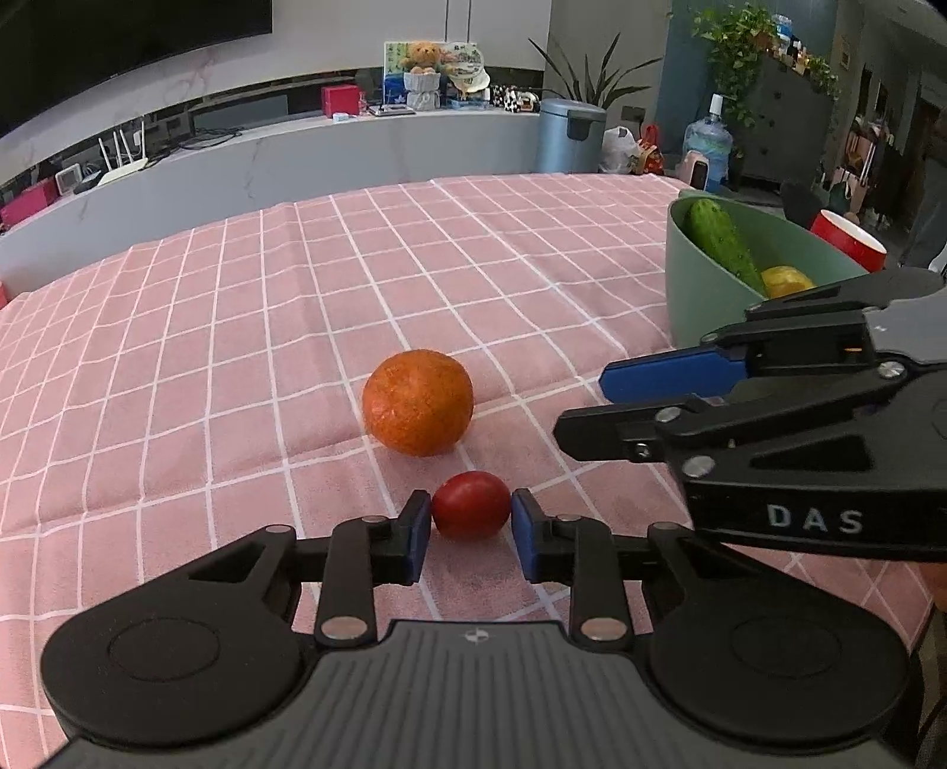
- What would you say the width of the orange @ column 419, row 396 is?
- It's about 4.7 cm across.
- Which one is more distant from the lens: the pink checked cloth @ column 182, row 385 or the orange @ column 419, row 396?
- That would be the pink checked cloth.
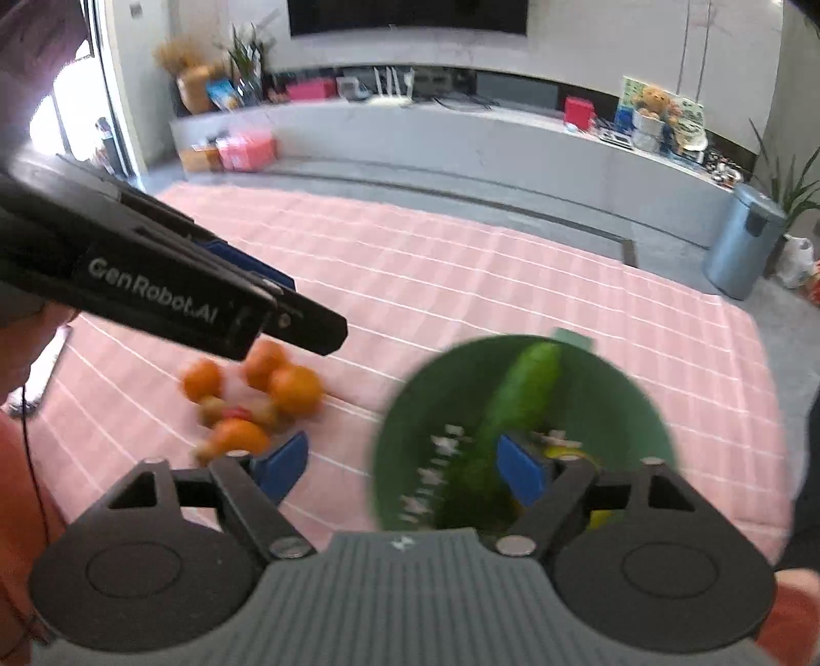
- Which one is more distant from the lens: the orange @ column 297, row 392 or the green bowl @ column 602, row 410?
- That would be the orange.
